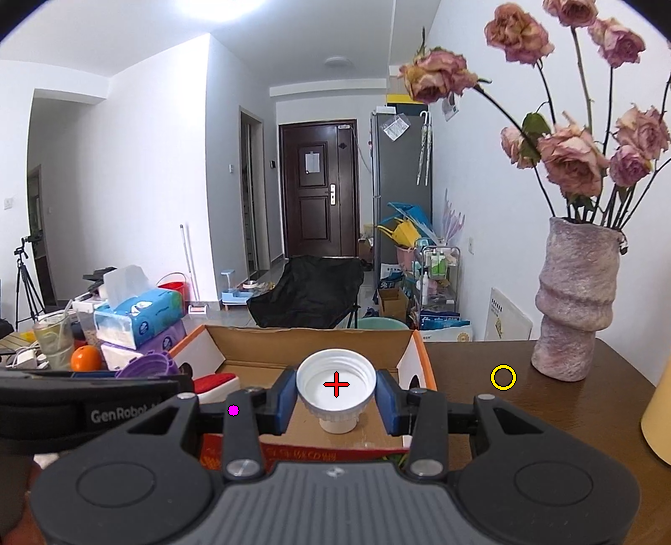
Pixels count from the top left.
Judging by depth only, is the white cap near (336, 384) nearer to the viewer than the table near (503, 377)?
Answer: Yes.
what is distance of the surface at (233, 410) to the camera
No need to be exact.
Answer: 8 centimeters.
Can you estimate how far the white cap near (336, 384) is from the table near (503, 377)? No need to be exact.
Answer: 38 centimeters.
